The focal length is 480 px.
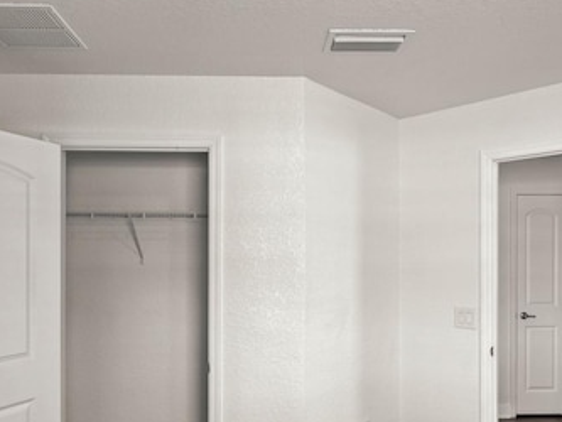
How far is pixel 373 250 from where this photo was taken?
301cm

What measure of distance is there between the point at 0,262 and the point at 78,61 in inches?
40.4

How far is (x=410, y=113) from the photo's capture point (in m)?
3.21

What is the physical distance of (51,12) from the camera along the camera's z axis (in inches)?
76.3

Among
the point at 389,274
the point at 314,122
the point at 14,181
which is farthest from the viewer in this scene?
the point at 389,274

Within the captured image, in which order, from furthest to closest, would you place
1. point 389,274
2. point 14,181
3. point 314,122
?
point 389,274
point 314,122
point 14,181

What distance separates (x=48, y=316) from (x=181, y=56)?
139 centimetres

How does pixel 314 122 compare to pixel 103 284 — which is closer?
pixel 314 122

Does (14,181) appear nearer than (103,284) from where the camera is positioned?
Yes

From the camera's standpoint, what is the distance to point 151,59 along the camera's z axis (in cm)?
238

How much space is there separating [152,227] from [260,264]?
1114 mm

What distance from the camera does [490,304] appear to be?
9.42ft

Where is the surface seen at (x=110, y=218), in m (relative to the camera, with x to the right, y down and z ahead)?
(-1.15, 0.06, 3.26)

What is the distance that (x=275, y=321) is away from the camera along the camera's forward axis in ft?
8.07

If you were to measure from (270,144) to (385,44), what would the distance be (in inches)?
28.9

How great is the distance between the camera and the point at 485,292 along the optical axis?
113 inches

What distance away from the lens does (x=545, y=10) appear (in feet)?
6.25

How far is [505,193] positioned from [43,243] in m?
3.94

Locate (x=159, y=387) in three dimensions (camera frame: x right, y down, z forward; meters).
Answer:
(-0.82, 1.20, 3.18)

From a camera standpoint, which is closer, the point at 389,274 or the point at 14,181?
the point at 14,181

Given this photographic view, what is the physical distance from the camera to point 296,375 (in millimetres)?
2437

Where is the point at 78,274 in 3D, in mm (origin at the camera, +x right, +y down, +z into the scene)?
(-1365, 435, 3221)

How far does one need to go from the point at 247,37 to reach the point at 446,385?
2335 mm
